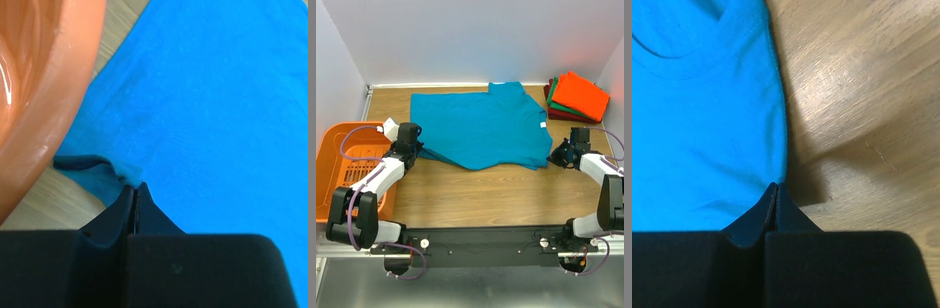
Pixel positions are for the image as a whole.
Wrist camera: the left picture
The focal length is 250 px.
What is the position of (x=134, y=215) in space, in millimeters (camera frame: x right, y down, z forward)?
(-8, 25, 103)

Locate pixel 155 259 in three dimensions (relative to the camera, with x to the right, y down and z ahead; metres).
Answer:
(0.000, 0.013, 0.031)

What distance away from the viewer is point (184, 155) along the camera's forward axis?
0.863ft

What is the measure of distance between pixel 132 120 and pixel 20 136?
0.160 meters

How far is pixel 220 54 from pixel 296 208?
23.5cm

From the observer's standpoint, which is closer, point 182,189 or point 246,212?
point 182,189

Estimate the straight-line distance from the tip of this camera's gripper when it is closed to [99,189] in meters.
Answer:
0.080

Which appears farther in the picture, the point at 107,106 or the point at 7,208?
the point at 107,106

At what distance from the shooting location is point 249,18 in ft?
0.978

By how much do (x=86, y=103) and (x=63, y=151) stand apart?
46mm

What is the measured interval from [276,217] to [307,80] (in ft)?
0.638

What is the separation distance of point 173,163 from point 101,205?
8.3 cm

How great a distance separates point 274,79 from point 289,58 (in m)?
0.042

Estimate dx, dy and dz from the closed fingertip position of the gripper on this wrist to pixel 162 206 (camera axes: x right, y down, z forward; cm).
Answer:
(1.9, 3.2, 10.4)

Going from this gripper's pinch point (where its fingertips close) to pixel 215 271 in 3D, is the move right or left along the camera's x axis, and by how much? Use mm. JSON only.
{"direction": "right", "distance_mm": 18}

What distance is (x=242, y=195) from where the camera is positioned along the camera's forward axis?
30.4cm

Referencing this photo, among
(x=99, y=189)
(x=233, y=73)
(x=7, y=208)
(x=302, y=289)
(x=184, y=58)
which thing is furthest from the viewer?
(x=302, y=289)

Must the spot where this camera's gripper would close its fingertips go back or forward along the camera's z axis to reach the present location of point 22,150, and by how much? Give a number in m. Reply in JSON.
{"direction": "back", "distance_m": 0.068}

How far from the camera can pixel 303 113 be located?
0.353 meters

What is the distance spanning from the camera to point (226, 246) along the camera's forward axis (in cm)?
3.2

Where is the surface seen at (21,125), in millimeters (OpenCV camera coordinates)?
(-43, -9, 80)

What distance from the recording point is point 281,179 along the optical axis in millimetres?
336

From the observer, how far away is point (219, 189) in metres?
0.286

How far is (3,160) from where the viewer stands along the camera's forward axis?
0.078 meters

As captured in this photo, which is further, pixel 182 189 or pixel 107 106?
pixel 182 189

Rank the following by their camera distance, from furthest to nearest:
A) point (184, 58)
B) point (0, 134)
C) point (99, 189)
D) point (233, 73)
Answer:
1. point (233, 73)
2. point (184, 58)
3. point (99, 189)
4. point (0, 134)

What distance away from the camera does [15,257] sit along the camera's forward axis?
0.100 feet
